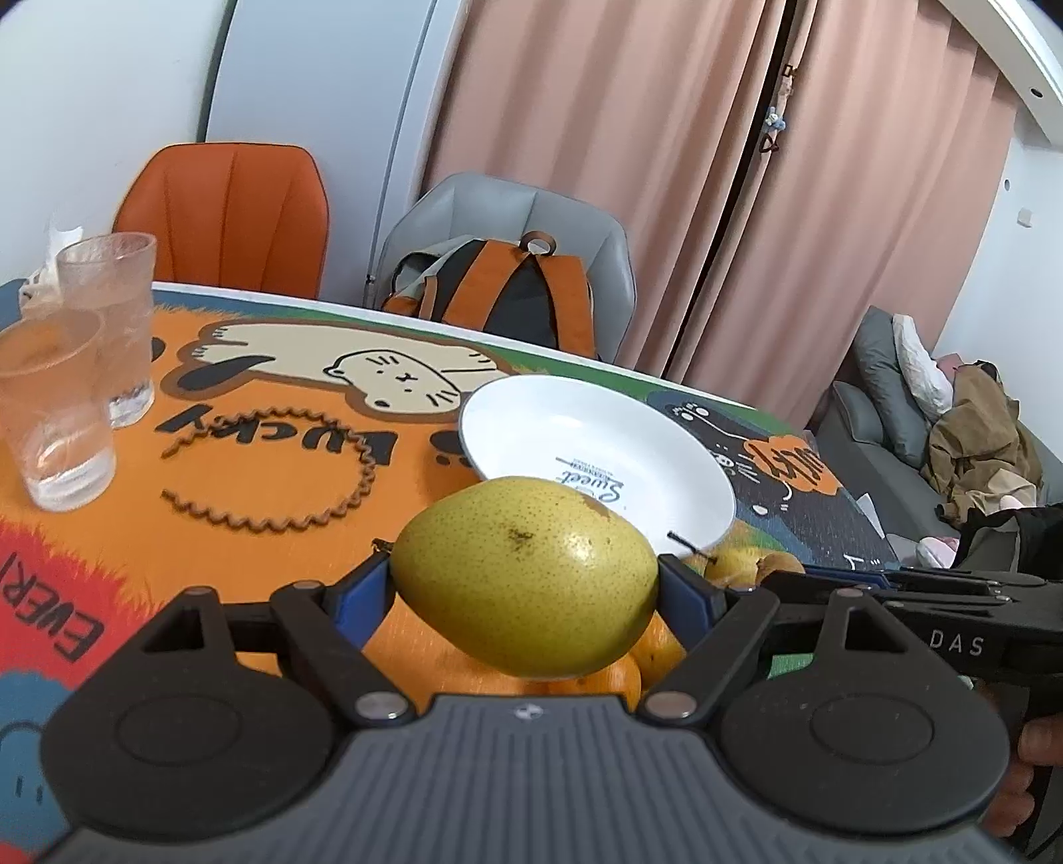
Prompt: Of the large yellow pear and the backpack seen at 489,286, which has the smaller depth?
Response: the large yellow pear

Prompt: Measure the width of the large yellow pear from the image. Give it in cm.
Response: 7.0 centimetres

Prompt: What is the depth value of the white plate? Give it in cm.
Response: 40.9 centimetres

